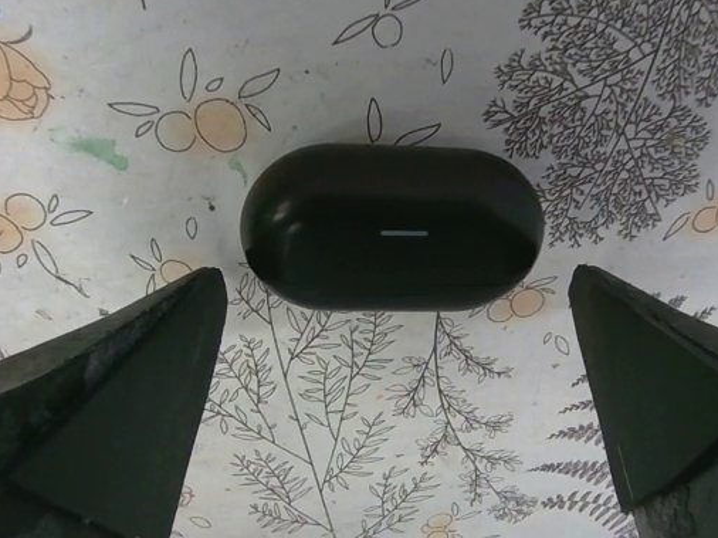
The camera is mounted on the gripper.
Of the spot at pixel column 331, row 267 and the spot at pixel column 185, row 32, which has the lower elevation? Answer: spot at pixel column 185, row 32
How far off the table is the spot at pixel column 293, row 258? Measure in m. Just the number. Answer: 0.021
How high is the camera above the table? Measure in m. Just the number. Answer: 0.127
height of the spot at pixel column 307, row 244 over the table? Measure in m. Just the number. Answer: 0.021
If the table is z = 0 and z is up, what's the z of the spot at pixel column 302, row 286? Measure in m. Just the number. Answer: 0.021
